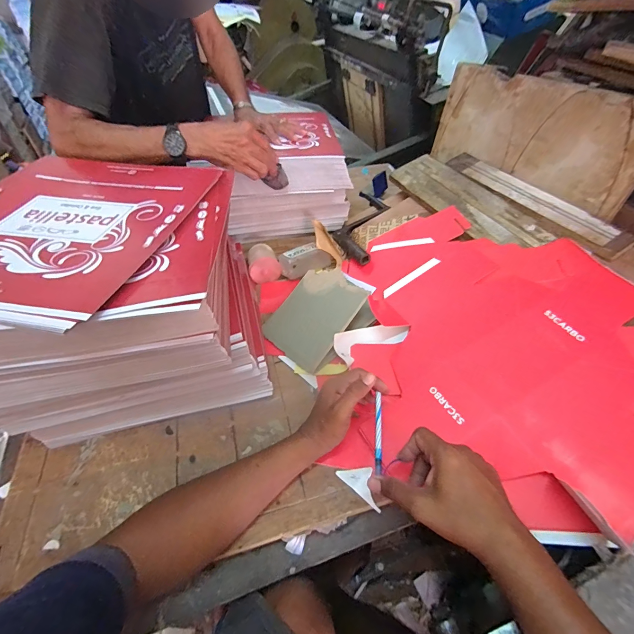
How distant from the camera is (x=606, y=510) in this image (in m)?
0.393

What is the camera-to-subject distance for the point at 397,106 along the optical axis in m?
1.219

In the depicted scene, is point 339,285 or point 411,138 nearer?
point 339,285

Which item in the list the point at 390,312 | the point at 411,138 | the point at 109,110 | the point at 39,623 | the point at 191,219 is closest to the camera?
the point at 39,623

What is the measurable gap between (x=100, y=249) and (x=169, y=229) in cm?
8.1

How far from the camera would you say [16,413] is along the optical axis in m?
0.421

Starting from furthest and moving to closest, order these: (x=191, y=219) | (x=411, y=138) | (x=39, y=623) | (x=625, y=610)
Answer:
(x=411, y=138) > (x=191, y=219) > (x=625, y=610) > (x=39, y=623)

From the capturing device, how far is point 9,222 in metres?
0.446

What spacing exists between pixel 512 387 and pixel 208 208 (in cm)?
49.7

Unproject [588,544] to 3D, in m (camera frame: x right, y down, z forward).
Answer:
(0.298, 0.250, 0.366)

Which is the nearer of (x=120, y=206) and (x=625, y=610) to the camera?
(x=625, y=610)

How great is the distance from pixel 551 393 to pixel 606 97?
531 mm

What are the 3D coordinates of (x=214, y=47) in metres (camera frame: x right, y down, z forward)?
(-0.256, -0.673, 0.833)

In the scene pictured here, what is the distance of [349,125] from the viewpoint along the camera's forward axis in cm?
166.3

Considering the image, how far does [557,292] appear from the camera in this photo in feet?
1.763

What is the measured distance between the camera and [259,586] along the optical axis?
0.407m

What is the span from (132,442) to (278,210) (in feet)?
1.724

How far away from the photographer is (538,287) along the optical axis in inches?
21.68

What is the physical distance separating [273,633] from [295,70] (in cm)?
293.0

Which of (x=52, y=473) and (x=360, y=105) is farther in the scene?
(x=360, y=105)

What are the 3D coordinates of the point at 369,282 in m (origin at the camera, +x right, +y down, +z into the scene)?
(0.105, -0.068, 0.663)

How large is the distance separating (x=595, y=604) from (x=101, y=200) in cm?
73.6

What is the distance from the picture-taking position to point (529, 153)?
697 mm
